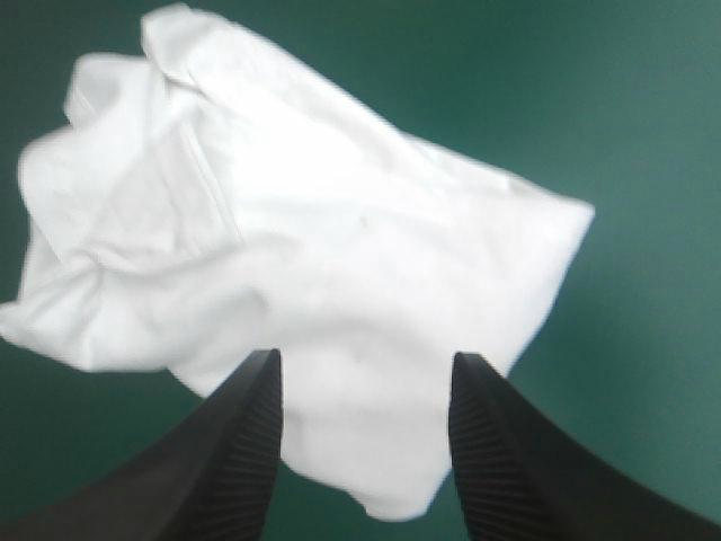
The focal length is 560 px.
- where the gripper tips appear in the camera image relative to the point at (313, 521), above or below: above
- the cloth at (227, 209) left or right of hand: left
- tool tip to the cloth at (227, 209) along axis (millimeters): 168
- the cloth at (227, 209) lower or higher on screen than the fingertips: higher
